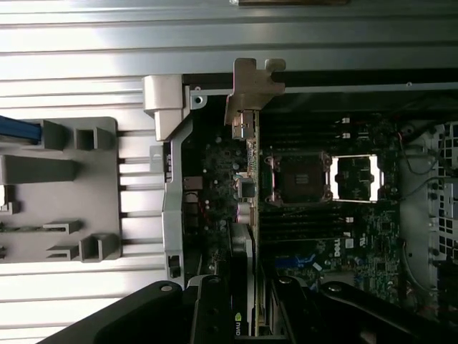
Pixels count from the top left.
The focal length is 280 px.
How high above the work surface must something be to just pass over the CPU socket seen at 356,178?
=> Approx. 6.6 cm
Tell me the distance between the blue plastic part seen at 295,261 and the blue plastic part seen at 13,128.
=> Approx. 39.1 cm
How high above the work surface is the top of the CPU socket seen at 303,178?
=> Approx. 2.2 cm
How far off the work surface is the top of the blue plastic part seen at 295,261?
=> Approx. 2.7 cm
